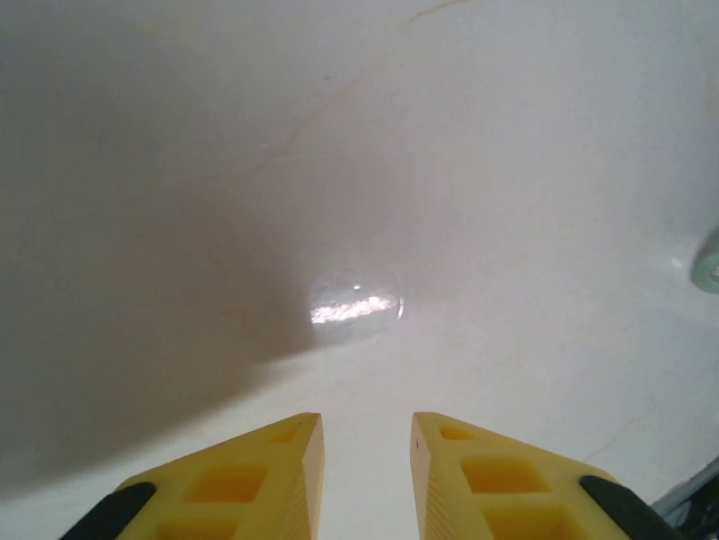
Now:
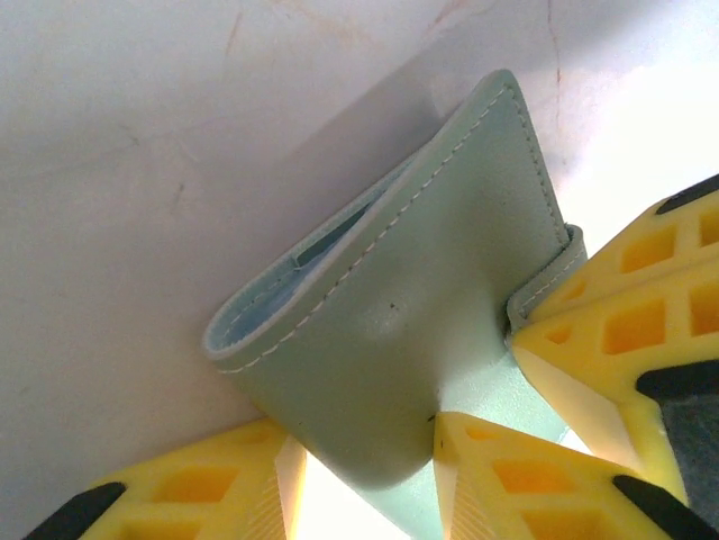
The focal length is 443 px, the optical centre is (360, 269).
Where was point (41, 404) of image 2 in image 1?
[588, 222]
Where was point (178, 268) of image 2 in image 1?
[639, 192]
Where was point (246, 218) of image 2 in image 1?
[661, 185]
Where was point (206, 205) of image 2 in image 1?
[657, 172]
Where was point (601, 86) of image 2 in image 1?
out of view
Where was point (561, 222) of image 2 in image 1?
out of view
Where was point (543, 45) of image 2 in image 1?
out of view
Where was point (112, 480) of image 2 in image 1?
on the gripper
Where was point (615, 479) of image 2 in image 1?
on the gripper
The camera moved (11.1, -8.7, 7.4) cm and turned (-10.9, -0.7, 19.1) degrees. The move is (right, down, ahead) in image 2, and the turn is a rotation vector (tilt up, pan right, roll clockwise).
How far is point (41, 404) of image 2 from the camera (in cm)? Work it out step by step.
Match in image 1: (588, 222)
Lens distortion: small
Corrected for the turn = (588, 222) rotated by (10.9, 0.7, -19.1) degrees = (564, 56)
Disparity in x = 564 - 41 = 523 px
Pixels from centre = 564 - 360 = 204 px
Depth = (focal length * move right - pixels from centre * move ahead) / disparity = (443 * 11.1 - 204 * 7.4) / 523 = (4917.3 - 1509.6) / 523 = 3407.7 / 523 = 6.5 cm
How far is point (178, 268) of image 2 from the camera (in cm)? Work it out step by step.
Match in image 1: (639, 192)
Lens distortion: small
Corrected for the turn = (639, 192) rotated by (10.9, 0.7, -19.1) degrees = (609, 4)
Disparity in x = 609 - 178 = 431 px
Pixels from centre = 609 - 360 = 249 px
Depth = (focal length * move right - pixels from centre * move ahead) / disparity = (443 * 11.1 - 249 * 7.4) / 431 = (4917.3 - 1842.6) / 431 = 3074.7 / 431 = 7.1 cm
